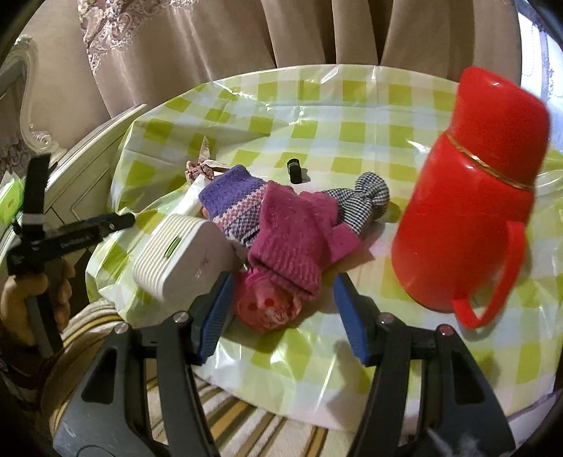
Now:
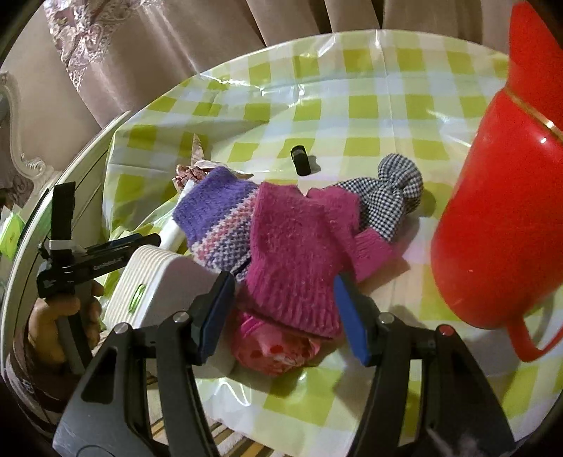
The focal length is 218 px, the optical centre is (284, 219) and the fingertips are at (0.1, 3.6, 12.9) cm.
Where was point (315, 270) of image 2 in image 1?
[302, 244]
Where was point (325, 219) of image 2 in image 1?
[312, 211]
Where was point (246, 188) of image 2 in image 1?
[258, 182]
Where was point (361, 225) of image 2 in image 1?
[338, 221]
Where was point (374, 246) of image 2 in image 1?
[347, 236]
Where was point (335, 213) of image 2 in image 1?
[319, 209]
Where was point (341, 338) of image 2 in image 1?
[318, 295]
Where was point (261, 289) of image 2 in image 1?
[267, 247]
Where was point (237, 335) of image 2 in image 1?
[241, 288]
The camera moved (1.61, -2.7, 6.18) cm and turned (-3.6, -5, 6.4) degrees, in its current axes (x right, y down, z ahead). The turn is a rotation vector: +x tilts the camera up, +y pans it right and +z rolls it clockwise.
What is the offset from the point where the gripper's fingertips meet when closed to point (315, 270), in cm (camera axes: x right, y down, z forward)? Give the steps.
Match in image 1: (302, 244)
Lens distortion: small
Corrected for the turn = (302, 244) rotated by (3.6, 5, -6.4) degrees = (323, 227)
Disparity in y = 227 - 270 = -43 px
Pixels from centre = 227 - 219 = 8 px
Depth = (focal length * move down - pixels from centre * move ahead) / disparity = (218 * (-2.7) - 8 * 6.18) / (-43) = (-588.6 - 49.44) / (-43) = -638.04 / (-43) = 14.8 cm
Right of the camera = (x - centre x) * depth / focal length = (315 - 284) * 14.8 / 218 = 2.1 cm
Down from the camera = (y - centre y) * depth / focal length = (270 - 219) * 14.8 / 218 = 3.5 cm
From the fingertips = (right, down, depth) - fingertips = (2.1, 3.5, 14.8) - (0.1, 3.6, 12.9) = (2.0, -0.1, 1.9) cm
Between the fingers? no
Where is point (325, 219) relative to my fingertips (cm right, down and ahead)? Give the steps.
Match in image 1: (312, 211)
Lens distortion: small
Corrected for the turn = (312, 211) rotated by (3.6, 5, -6.4) degrees = (330, 193)
Disparity in y = 193 - 219 = -26 px
Pixels from centre = 193 - 219 = -26 px
Depth = (focal length * move down - pixels from centre * move ahead) / disparity = (218 * (-2.7) - (-26) * 6.18) / (-26) = (-588.6 - (-160.68)) / (-26) = -427.92 / (-26) = 16.5 cm
Right of the camera = (x - centre x) * depth / focal length = (325 - 284) * 16.5 / 218 = 3.1 cm
Down from the camera = (y - centre y) * depth / focal length = (219 - 219) * 16.5 / 218 = 0.0 cm
From the fingertips = (right, down, depth) - fingertips = (3.1, 0.0, 16.5) - (0.1, 3.6, 12.9) = (3.0, -3.6, 3.6) cm
Between the fingers? no
